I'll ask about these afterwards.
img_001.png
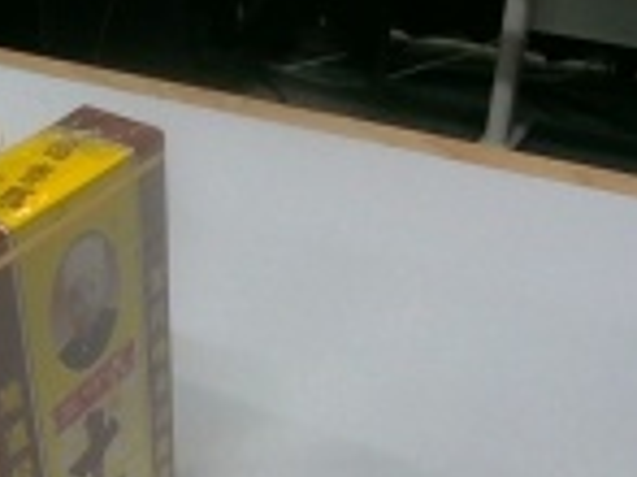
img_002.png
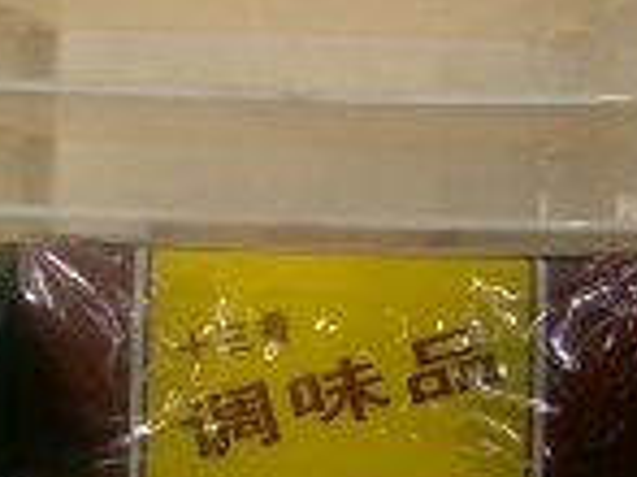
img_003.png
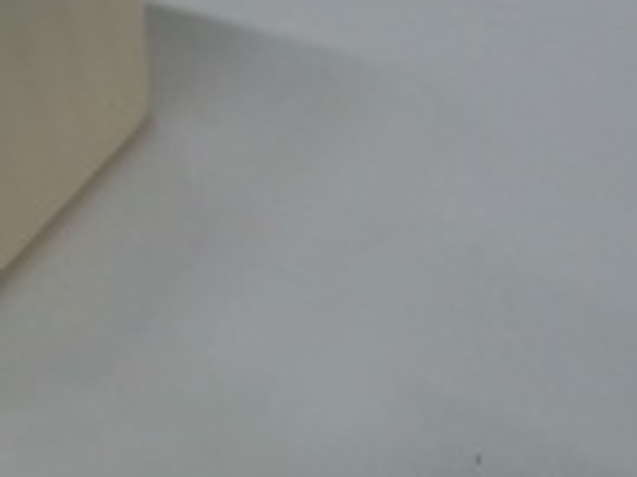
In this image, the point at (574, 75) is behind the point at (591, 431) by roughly 8.2 cm.
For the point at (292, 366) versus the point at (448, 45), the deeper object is the point at (448, 45).
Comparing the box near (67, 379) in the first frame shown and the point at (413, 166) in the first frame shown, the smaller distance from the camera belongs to the box near (67, 379) in the first frame shown.
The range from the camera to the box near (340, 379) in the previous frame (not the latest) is 7.9 cm.
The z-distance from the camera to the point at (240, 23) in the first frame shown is 204.1 cm.
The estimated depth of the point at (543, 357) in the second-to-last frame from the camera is 8.1 cm.
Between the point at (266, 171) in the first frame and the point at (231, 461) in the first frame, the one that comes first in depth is the point at (231, 461) in the first frame.
